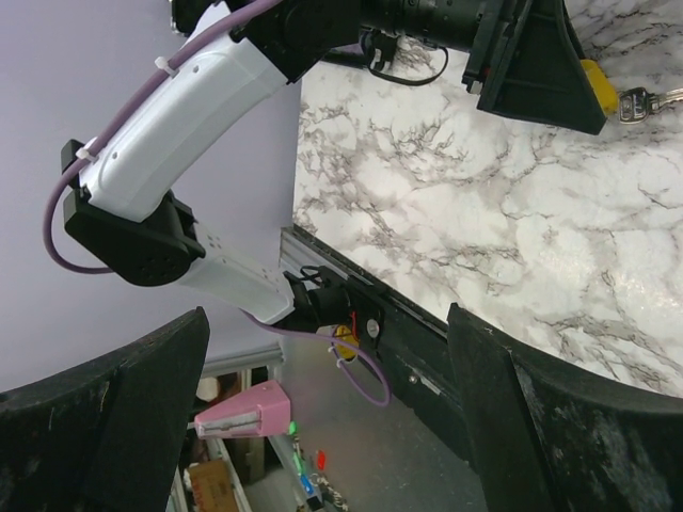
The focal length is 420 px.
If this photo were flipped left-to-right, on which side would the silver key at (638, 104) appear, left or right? left
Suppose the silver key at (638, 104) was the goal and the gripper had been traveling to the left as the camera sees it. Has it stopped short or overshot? overshot
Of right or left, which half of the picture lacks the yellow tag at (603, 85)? left
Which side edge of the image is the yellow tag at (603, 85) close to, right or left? right
